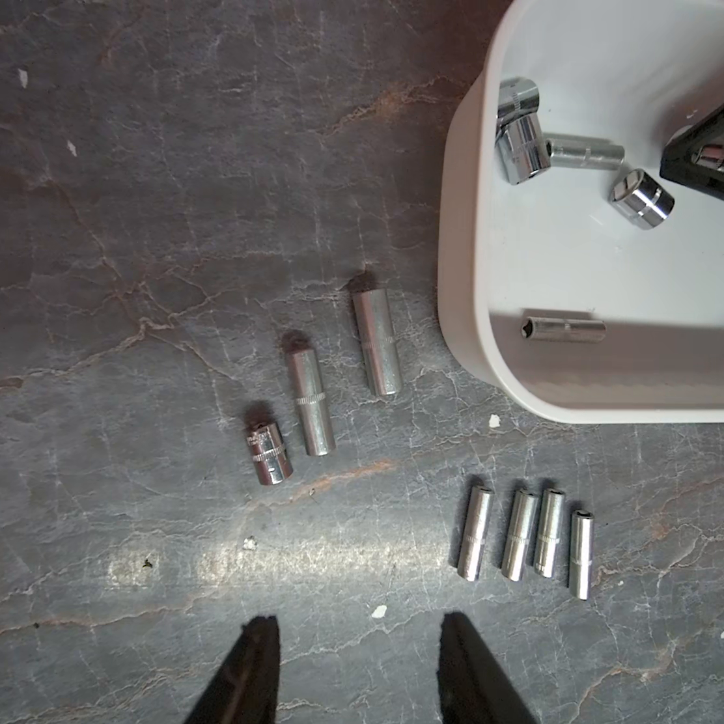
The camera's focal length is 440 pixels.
Prompt: From the gripper's perspective, how far above or below its aim is the short socket @ <715, 156> (inches)? Tell me briefly.
Response: Go 3.4 inches up.

Prompt: Please report the distance between the lens and the short socket @ <715, 156>. [inches] Tell me briefly.
Response: Depth: 8.4 inches.

Prompt: Relative to the hand, does the box @ <615, 409> fall on the left or right? Tell me briefly.
Response: Pretty sure it's right.

Prompt: how far left-right is the short socket @ <715, 156> relative to the hand
[inches] Tell me briefly.
Response: About 6.9 inches right.

Prompt: How far past the fingertips, in the pointing direction, is the box @ <615, 409> (inches)? Tell me briefly.
Response: The box @ <615, 409>: 3.8 inches.

